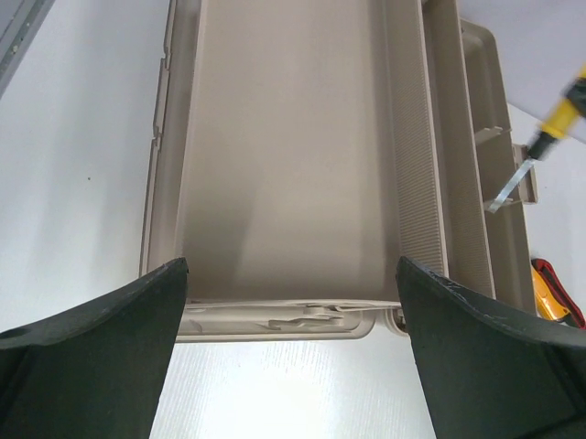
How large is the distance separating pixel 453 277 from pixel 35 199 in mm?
433

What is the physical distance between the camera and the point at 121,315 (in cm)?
9.3

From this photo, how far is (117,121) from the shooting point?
1.313 feet

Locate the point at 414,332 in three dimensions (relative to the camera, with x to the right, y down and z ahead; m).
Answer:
(0.042, 0.039, 0.127)

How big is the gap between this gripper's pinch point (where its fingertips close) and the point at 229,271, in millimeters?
84

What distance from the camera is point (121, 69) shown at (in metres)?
0.415

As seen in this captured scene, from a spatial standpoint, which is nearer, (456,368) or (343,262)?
(456,368)

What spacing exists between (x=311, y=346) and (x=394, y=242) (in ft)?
0.690

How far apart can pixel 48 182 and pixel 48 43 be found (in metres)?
0.162

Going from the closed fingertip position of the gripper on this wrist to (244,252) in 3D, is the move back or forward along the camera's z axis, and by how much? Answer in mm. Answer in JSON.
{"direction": "forward", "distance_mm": 79}

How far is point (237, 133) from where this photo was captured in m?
0.242

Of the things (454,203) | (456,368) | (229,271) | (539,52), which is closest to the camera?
(456,368)

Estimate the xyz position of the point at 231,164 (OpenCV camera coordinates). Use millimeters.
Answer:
(-43, -38, 236)

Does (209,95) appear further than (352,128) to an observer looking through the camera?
No

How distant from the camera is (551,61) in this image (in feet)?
1.889

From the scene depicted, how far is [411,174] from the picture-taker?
0.879 feet

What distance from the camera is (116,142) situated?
395 millimetres

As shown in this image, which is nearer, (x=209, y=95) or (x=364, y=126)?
(x=209, y=95)

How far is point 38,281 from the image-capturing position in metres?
0.341

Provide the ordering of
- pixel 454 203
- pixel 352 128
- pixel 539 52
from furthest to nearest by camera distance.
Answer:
pixel 539 52
pixel 454 203
pixel 352 128

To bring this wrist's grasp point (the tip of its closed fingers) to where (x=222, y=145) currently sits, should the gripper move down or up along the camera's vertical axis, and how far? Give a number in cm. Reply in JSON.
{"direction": "up", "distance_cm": 6.8}

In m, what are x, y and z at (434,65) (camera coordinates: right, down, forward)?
(0.167, -0.190, 0.429)

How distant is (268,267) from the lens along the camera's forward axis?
0.232 m

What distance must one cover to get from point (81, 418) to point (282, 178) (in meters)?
0.190

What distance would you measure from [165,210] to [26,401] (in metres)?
0.248

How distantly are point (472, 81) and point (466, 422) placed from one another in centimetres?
56.9

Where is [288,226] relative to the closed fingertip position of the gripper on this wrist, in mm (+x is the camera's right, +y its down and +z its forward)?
(-3, -15, 93)
